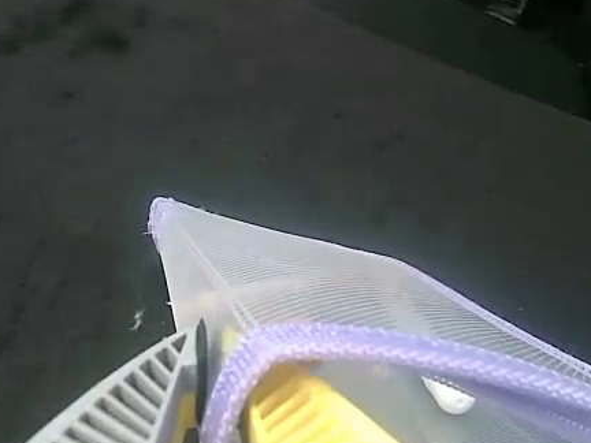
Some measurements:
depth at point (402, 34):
0.71 meters
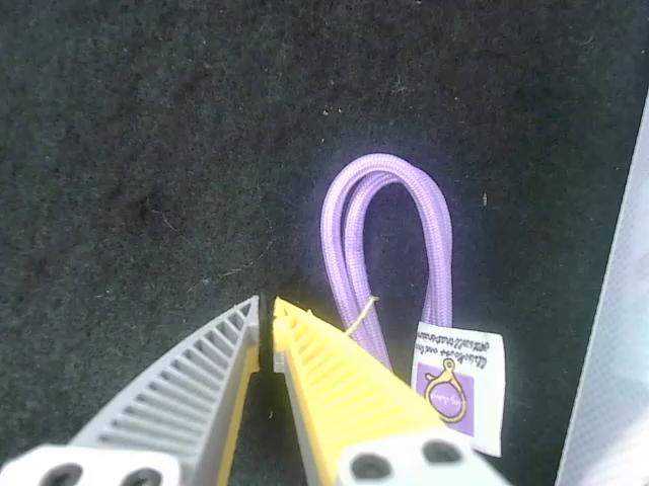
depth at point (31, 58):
0.14 meters
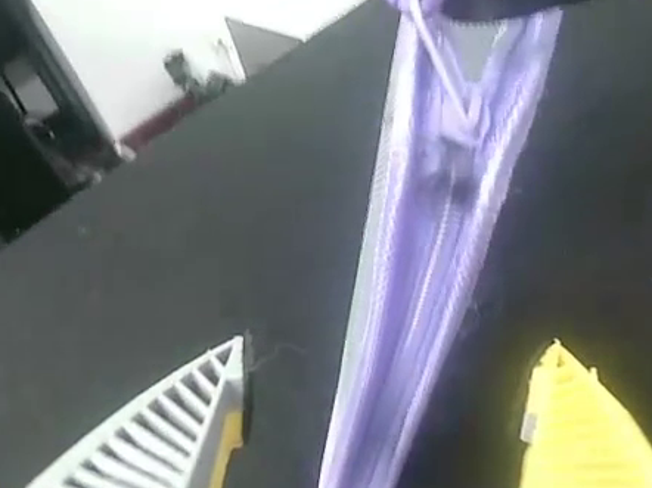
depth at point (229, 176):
0.47 meters
